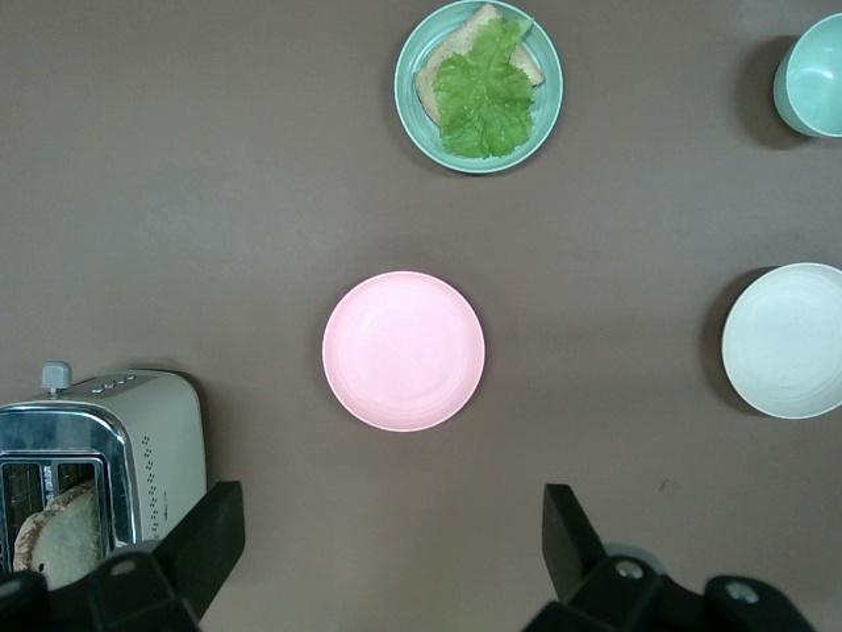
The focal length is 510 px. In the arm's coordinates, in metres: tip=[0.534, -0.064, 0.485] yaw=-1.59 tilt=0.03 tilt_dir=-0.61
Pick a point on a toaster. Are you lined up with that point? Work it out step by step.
Toaster: pixel (121, 431)
Where the gripper would land: (412, 345)
Error right in the picture ≈ -0.279 m
Error up in the picture ≈ -0.058 m
Picture right, in the arm's axes = (cos(yaw), sin(yaw)) = (cos(-1.59), sin(-1.59)) = (-0.019, -1.000)
Picture up, in the arm's axes = (-sin(yaw), cos(yaw)) = (1.000, -0.019)
Move = error right · picture right + error up · picture up = -0.279 · (-0.019, -1.000) + (-0.058) · (1.000, -0.019) = (-0.053, 0.280) m
Goal = tip + move = (0.534, -0.064) + (-0.053, 0.280) = (0.481, 0.216) m
Length of the move = √((-0.053)² + 0.280²) = 0.285 m
Lined up (within 0.02 m)? 0.285 ≥ 0.02, so no
